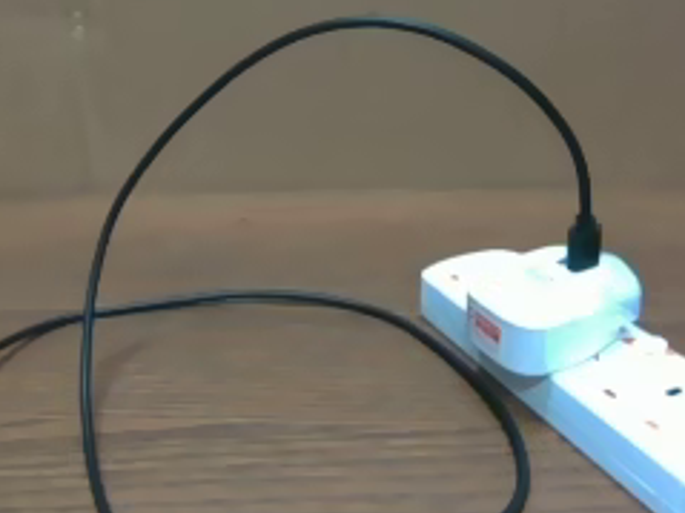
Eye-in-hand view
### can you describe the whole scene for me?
a white adapter is plugged into a white power strip on a brown wood-look surface, with a black cable coming out of its top. the cable arches up and over to the left, and a length of black cable also curves across the surface. behind it all is a plain brownish wall.

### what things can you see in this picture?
a black cable, a white plug adapter, a white power strip, a wood-look surface and a plain brownish wall.

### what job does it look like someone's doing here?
plugging in or unplugging a cable

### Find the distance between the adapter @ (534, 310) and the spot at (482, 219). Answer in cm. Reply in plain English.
A straight line from the adapter @ (534, 310) to the spot at (482, 219) would be 20.3 cm long.

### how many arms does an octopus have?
eight

